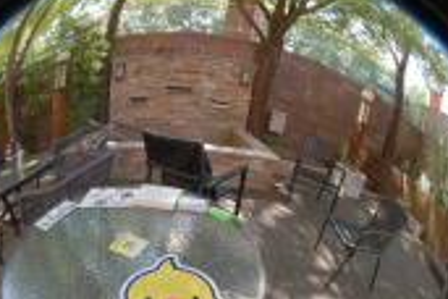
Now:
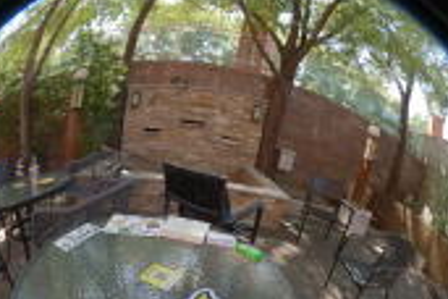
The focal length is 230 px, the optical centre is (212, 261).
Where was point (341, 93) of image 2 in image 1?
[336, 59]
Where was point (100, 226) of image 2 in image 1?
[77, 202]
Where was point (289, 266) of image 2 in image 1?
[279, 227]
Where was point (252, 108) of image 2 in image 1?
[241, 73]
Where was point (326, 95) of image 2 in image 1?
[319, 61]
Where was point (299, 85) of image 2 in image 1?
[292, 50]
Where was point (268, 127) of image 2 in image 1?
[258, 90]
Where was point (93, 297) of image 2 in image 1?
[67, 271]
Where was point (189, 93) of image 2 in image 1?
[175, 61]
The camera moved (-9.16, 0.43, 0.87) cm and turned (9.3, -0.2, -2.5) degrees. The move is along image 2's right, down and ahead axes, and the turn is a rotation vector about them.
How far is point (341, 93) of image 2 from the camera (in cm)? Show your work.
Same point in image 1: (336, 59)
Lens distortion: too large to triangulate
Depth ≈ 320.8 cm
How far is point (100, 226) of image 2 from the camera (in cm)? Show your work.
Same point in image 1: (77, 202)
Lens distortion: too large to triangulate
Depth ≈ 76.5 cm
